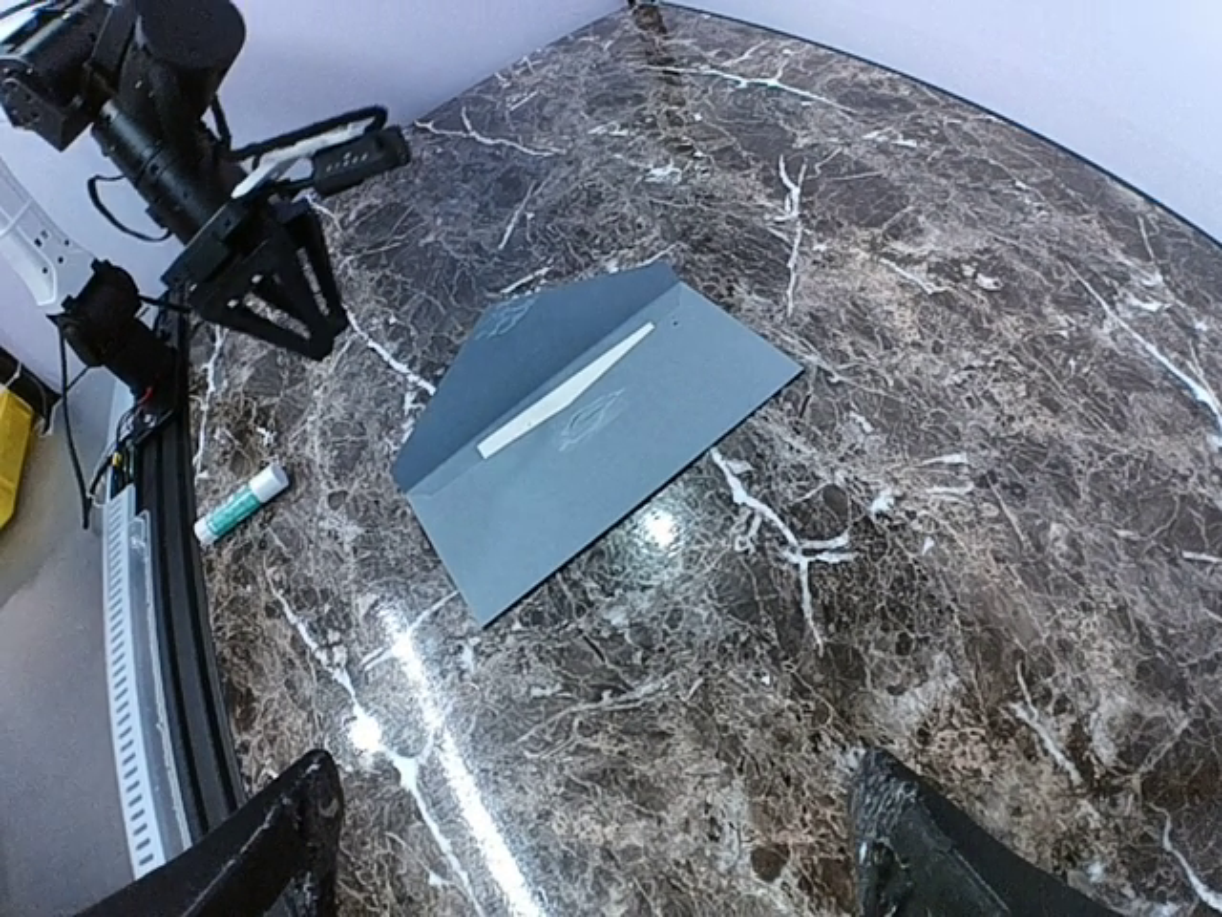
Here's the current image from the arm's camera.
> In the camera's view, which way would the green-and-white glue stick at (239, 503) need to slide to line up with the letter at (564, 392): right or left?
right
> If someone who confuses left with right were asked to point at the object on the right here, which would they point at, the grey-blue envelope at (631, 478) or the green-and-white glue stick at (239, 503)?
the green-and-white glue stick
